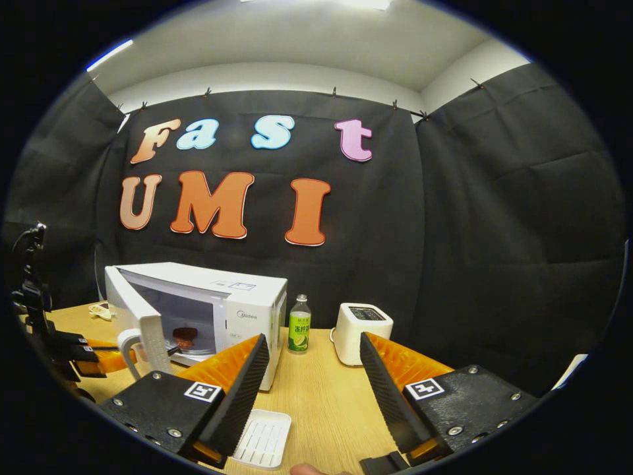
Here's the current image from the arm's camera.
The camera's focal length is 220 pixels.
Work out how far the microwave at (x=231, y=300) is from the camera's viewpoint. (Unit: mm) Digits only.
308

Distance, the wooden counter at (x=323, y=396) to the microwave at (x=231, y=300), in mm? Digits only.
304

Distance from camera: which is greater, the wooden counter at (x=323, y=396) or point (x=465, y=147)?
point (x=465, y=147)

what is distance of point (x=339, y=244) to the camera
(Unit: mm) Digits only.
832

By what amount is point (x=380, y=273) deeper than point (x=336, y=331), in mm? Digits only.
236

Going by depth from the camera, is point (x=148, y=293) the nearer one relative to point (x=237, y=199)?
Yes

